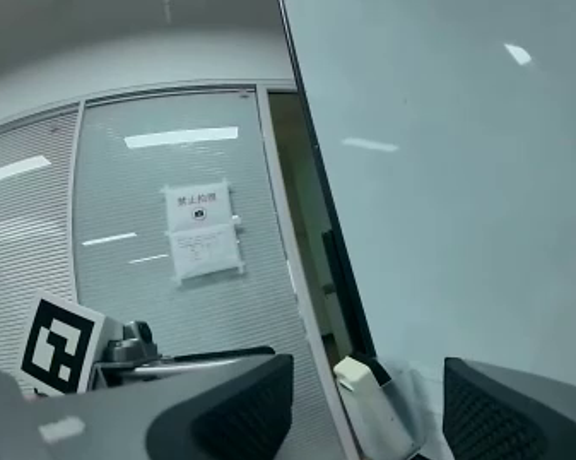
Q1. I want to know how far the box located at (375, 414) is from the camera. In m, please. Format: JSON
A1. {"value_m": 0.20}

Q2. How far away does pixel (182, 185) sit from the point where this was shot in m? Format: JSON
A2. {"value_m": 1.34}

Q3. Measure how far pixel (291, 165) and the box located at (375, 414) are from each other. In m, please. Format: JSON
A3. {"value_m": 1.42}

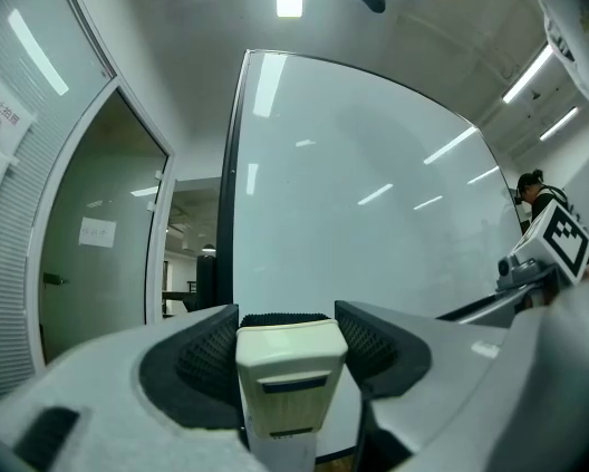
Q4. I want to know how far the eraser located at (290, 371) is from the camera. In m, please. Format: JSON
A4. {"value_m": 0.06}

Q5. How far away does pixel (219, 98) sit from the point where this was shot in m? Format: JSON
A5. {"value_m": 1.51}

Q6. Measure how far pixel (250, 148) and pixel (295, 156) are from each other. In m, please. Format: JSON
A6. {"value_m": 0.07}

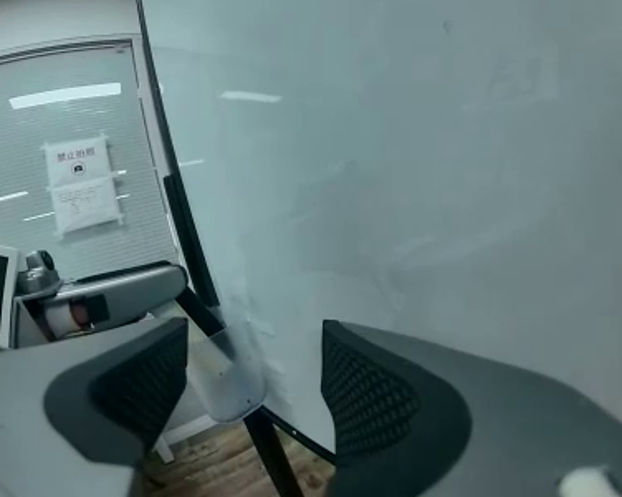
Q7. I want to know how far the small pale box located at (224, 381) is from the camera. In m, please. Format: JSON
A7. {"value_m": 0.21}

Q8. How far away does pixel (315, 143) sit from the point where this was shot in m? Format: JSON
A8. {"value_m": 0.12}

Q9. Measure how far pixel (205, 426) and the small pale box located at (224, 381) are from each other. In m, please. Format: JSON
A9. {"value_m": 1.42}

